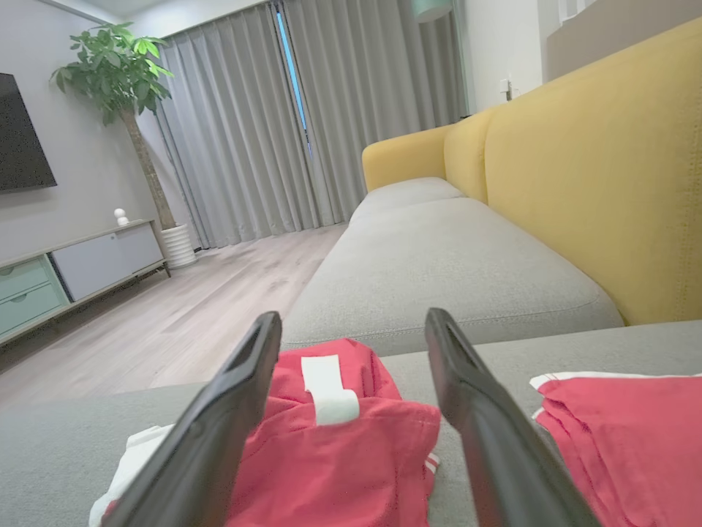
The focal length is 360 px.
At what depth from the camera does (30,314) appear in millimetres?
1818

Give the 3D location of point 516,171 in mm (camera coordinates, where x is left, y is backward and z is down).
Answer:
(-468, -1046, -258)

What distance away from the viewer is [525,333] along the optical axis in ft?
1.683

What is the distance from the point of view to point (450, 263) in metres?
0.686

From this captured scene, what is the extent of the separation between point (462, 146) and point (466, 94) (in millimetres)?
1679

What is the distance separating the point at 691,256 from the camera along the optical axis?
44.0cm

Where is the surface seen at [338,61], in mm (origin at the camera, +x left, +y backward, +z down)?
(110, -3317, -1777)

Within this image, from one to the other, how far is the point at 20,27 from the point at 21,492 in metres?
3.378

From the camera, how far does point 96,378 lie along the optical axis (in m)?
1.394

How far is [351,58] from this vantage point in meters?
3.298

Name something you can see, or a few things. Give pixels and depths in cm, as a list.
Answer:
- folded red garment (669, 432): 18.3 cm

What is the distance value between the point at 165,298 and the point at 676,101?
2.523m

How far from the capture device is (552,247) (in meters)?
0.801

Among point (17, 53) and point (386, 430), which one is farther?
point (17, 53)

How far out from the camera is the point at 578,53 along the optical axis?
1251mm

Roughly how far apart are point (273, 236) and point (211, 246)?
75.7 centimetres

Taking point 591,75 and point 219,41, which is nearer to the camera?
point 591,75

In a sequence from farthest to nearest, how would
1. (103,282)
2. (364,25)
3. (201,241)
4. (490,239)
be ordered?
(201,241) > (364,25) > (103,282) > (490,239)
